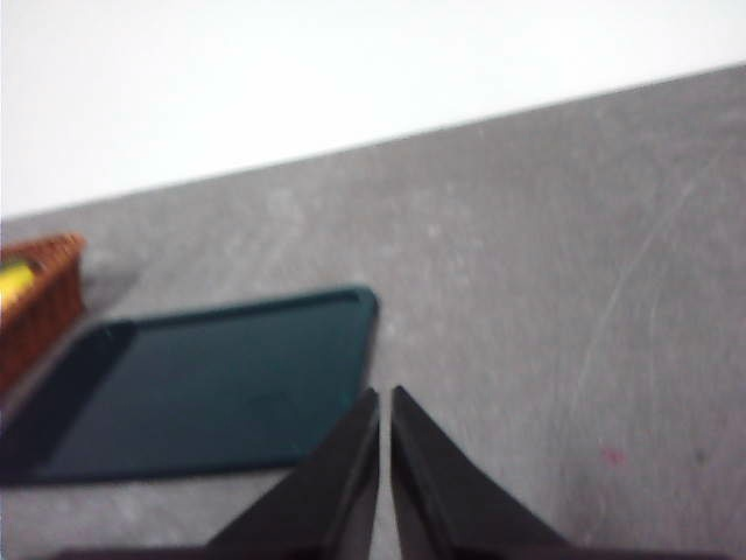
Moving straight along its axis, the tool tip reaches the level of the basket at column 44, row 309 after 315 mm.
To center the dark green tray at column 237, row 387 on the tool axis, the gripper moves 99 mm to the left and 126 mm down.
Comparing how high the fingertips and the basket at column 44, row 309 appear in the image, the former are lower.
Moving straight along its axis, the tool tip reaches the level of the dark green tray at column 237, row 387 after 202 mm.
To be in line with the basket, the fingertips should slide 293 mm to the left.
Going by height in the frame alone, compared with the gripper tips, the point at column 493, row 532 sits lower.
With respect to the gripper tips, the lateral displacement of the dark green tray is 99 mm to the left.
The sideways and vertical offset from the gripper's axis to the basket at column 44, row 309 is 293 mm to the left and 119 mm down.
